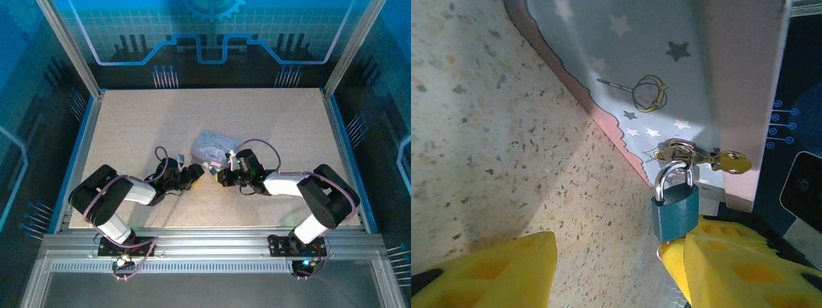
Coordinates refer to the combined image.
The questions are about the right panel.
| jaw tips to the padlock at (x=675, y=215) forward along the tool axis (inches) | 1 |
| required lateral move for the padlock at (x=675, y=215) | right |
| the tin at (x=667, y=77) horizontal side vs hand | right |
